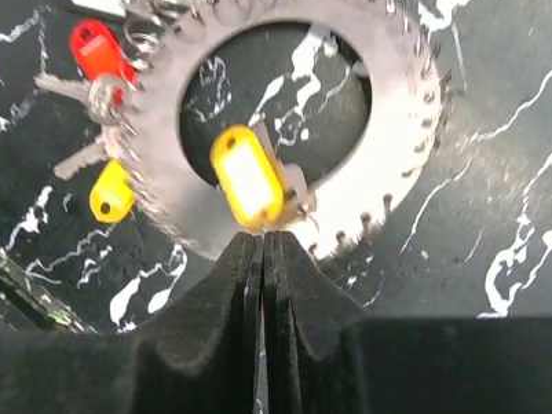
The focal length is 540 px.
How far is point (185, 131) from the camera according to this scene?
0.265m

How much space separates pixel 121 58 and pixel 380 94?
5.03 inches

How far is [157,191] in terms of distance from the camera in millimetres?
248

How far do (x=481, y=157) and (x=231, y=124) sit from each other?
0.118 meters

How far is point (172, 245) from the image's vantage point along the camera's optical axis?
271mm

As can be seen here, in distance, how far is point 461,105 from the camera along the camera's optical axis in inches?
9.75

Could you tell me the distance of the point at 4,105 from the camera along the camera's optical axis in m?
0.277

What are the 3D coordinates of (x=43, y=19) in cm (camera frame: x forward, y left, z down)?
(27.1, 11.9, -9.6)

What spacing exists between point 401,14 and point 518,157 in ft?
0.277

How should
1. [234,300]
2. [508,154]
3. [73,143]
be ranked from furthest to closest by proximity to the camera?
[73,143] > [508,154] > [234,300]

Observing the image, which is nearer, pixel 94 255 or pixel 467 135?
pixel 467 135

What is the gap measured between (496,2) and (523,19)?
1.5 centimetres

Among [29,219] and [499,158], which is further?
[29,219]

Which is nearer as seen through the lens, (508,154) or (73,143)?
(508,154)

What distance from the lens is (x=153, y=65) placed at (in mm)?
252

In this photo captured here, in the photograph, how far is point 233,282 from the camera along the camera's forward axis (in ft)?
0.340

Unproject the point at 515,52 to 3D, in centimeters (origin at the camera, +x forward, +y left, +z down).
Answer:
(24.3, -11.0, -7.1)

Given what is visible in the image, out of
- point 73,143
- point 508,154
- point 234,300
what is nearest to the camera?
point 234,300

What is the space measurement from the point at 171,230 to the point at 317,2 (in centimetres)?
12.6

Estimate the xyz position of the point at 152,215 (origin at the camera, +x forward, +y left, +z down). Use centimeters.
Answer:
(25.0, 5.7, 0.4)

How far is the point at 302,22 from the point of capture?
0.831ft

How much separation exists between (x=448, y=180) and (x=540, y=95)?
5.7 centimetres

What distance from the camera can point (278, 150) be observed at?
0.260 metres
